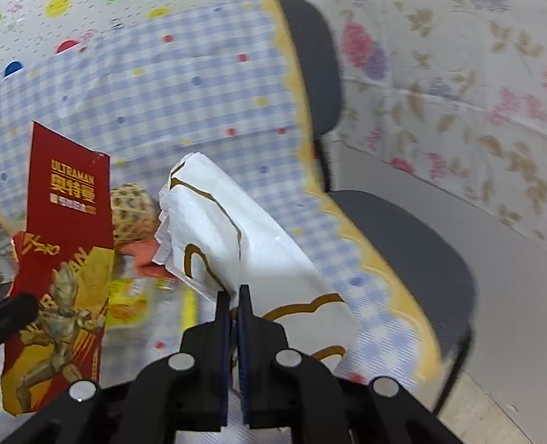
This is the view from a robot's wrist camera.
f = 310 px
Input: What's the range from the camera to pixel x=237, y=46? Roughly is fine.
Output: 442 mm
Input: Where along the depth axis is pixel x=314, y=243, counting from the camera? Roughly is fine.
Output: 410 mm
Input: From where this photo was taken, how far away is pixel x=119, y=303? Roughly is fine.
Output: 296 mm
